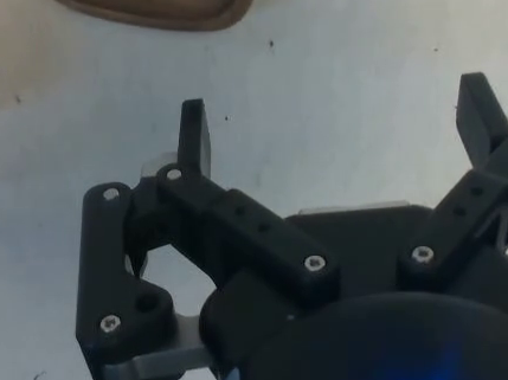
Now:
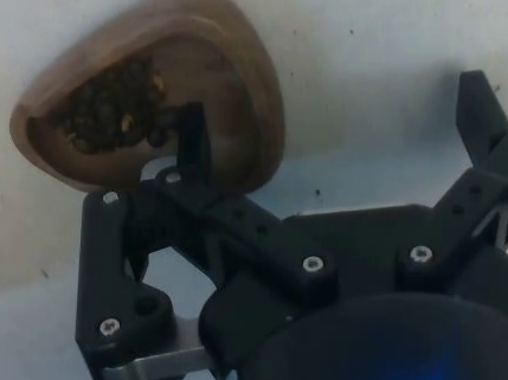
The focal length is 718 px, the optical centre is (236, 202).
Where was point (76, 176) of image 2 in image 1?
[70, 0]
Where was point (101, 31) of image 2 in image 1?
out of view
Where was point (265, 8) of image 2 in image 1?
out of view
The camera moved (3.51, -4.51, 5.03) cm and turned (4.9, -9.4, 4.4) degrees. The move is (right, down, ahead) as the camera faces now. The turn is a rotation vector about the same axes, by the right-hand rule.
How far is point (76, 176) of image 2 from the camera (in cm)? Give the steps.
Same point in image 1: (70, 0)
Lens distortion: small
Corrected for the turn = (70, 0) rotated by (-4.9, 9.4, -4.4) degrees = (181, 77)
Shift in x = 181 − 76 = 105 px
Pixels from centre = 181 − 236 = -55 px
Depth = (focal length × move right − pixels from centre × move ahead) / shift = (718 × 3.51 − (-55) × 5.03) / 105 = (2520.18 − (-276.65)) / 105 = 2796.83 / 105 = 26.6 cm
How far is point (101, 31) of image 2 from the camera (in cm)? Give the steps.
Same point in image 1: out of view, so can't triangulate
Depth by eye ≈ 24.0 cm
